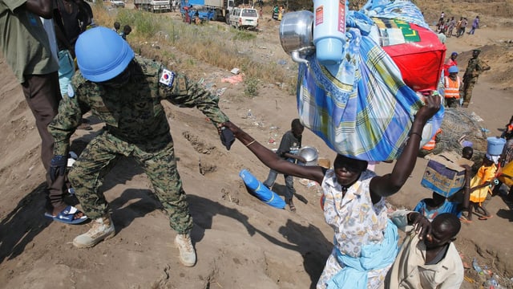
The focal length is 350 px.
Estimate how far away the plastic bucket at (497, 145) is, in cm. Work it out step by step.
Endpoints: (487, 143), (505, 143)
Real span ~ 26.0 cm
Span in the image = 505 - 487 = 18 px
Depth = focal length * real span / span in the image = 350 * 26.0 / 18 = 505.6 cm
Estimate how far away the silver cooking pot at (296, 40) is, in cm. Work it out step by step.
Endpoints: (295, 11), (297, 62)
Real span ~ 28.4 cm
Span in the image = sqrt((297 - 295)**2 + (62 - 11)**2) = 51 px
Depth = focal length * real span / span in the image = 350 * 28.4 / 51 = 194.9 cm
